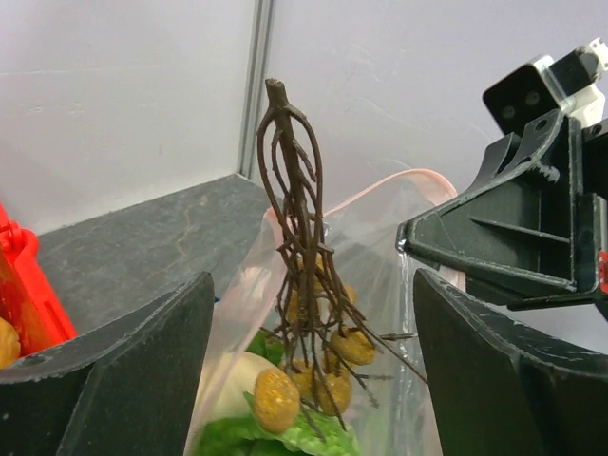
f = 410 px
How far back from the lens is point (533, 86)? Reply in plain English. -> About 246 mm.
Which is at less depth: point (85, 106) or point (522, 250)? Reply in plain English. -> Point (522, 250), it seems.
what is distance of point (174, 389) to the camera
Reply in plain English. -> 107 mm.
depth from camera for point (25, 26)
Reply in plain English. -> Somewhere near 534 mm.
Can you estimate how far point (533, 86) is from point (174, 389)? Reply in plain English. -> approx 257 mm
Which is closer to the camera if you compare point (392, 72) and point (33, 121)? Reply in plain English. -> It's point (33, 121).
